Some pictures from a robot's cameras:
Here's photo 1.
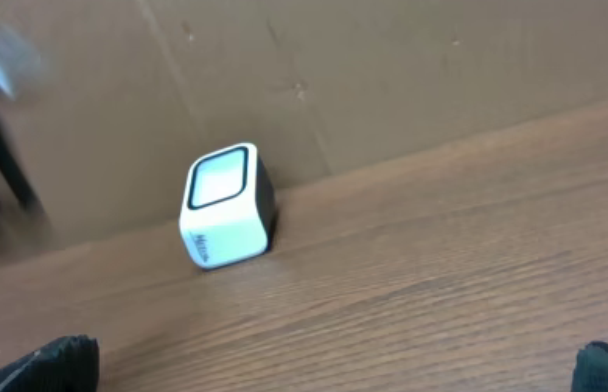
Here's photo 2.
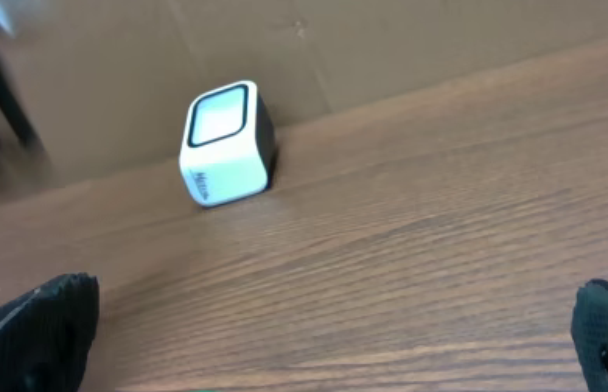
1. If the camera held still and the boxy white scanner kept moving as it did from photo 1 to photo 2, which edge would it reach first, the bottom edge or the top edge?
The top edge
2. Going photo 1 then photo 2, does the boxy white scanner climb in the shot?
Yes
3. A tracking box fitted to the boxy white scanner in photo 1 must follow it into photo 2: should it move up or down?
Up
